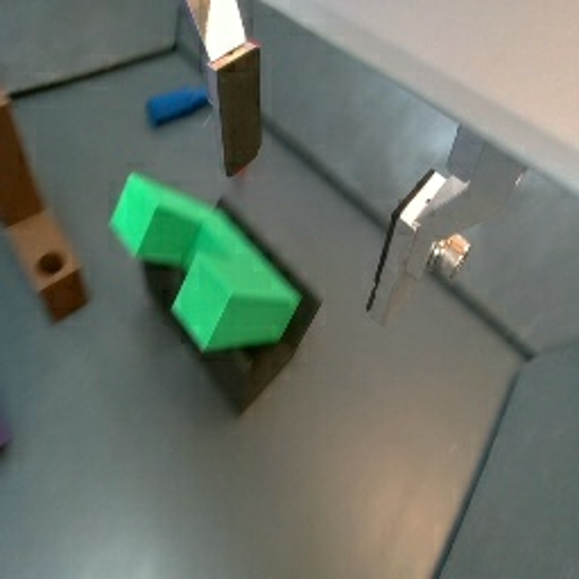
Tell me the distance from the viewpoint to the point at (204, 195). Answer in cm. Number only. 37.7
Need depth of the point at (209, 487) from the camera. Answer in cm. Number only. 23.1
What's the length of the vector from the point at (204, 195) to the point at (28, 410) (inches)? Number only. 8.5
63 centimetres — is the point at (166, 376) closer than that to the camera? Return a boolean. true
